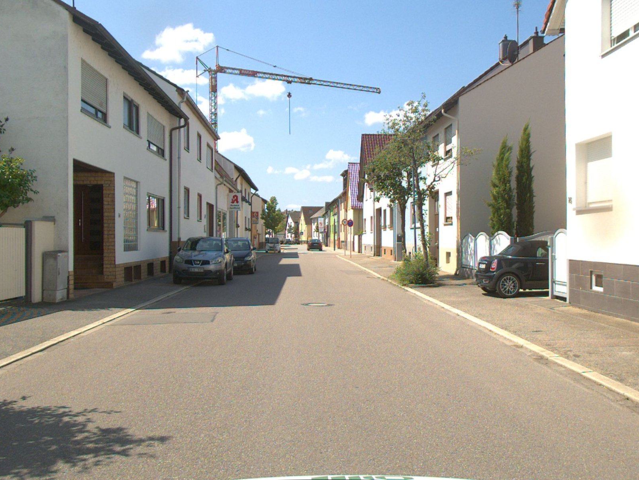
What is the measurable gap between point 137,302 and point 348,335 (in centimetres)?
756

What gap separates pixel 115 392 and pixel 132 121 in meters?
16.4

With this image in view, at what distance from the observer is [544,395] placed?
20.9 ft

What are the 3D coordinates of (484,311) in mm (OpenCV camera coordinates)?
(3467, 1428, 13487)

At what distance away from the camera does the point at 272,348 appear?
8965 mm

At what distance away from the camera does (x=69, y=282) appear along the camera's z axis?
15622mm

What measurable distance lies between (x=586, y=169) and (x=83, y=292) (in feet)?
42.9

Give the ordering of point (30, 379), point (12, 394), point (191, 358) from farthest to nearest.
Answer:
point (191, 358) > point (30, 379) > point (12, 394)

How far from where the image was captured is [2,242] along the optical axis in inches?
526

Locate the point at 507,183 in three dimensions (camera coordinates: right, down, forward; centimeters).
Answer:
(674, -194, 2311)

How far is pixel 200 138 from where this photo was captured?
34454 mm

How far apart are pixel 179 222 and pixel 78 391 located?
2122cm

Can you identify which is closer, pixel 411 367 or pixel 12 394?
pixel 12 394

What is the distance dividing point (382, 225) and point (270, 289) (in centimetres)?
2897

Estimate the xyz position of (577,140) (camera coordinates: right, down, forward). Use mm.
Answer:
(5476, -2011, 13614)

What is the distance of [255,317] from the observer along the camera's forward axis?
12263 millimetres

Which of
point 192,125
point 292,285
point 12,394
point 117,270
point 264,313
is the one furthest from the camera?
point 192,125

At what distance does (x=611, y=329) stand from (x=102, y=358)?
7.93m

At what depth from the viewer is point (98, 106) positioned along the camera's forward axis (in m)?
18.0

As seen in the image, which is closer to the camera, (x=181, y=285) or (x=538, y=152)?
(x=181, y=285)

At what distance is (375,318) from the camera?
12264 millimetres

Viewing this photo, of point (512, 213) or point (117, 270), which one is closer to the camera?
point (117, 270)

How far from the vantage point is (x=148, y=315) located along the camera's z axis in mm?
13159
